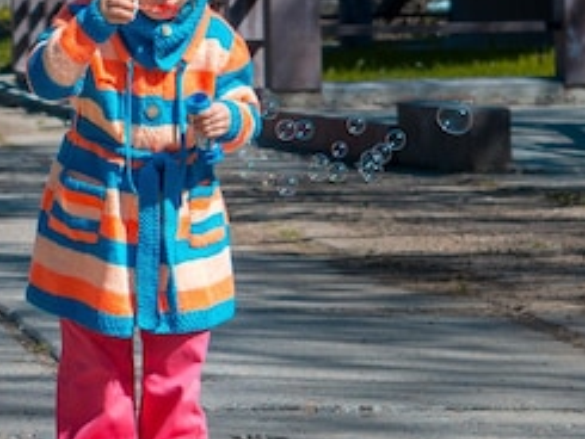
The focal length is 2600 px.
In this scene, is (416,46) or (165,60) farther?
(416,46)

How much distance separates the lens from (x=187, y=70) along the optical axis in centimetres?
574

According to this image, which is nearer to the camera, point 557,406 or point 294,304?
point 557,406

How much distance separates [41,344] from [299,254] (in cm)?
317

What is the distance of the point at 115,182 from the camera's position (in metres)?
5.67

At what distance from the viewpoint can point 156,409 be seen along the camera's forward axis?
5.84 metres

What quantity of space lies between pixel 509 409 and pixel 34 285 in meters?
1.79

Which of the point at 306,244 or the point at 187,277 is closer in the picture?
the point at 187,277

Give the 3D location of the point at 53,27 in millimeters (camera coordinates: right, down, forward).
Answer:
(-532, -429, 5780)

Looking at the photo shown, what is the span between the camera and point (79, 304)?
5.65 m

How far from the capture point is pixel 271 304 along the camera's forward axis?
31.1 feet

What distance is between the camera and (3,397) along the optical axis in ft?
23.7

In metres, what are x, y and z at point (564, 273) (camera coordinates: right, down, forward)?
(1.07, 0.21, 10.31)

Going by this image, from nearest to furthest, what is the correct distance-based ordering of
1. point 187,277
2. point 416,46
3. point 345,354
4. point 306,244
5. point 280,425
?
point 187,277, point 280,425, point 345,354, point 306,244, point 416,46

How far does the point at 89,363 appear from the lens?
226 inches

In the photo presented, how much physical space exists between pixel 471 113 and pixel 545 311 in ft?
17.0

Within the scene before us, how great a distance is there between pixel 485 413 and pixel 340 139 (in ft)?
23.3

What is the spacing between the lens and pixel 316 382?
7542 mm

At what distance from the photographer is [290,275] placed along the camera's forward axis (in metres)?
10.4

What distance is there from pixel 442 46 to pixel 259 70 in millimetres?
6258

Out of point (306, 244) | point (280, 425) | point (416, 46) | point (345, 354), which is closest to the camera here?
point (280, 425)

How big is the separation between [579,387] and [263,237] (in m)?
4.52

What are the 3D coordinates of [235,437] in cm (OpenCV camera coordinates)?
(-15, 56, 664)
